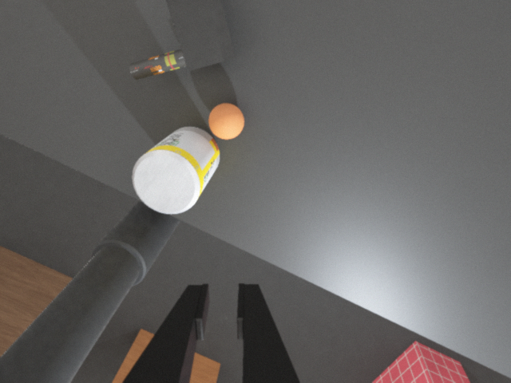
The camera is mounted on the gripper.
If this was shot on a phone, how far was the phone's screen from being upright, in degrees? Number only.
65

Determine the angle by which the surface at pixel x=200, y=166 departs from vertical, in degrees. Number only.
0

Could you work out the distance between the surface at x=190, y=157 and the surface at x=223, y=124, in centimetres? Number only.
6

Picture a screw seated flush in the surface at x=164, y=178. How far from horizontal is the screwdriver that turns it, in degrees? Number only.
90

